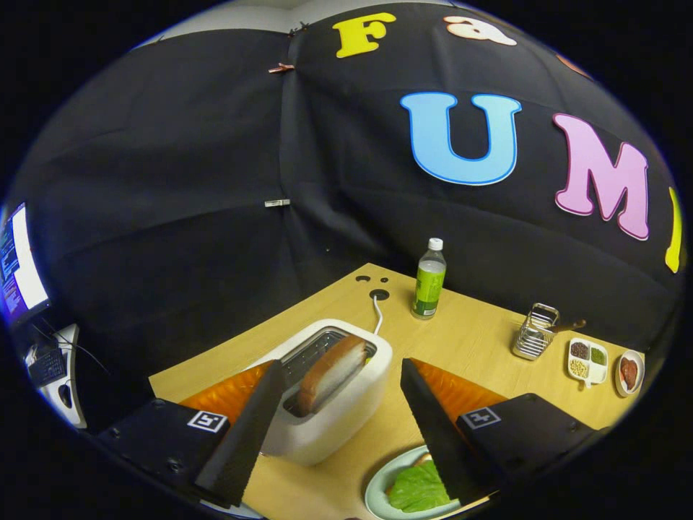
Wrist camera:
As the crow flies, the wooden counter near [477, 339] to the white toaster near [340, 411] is 41.0 cm.
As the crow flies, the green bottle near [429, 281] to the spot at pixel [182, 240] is 72.9 cm.
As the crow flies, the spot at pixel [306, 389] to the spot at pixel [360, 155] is 78.1 cm.
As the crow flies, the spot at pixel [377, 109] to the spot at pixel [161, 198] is 74.4 cm.
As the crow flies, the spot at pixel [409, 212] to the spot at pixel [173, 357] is 103.2 cm.
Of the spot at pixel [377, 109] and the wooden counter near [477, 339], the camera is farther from the spot at pixel [377, 109].
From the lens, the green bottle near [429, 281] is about 49.7 cm away.
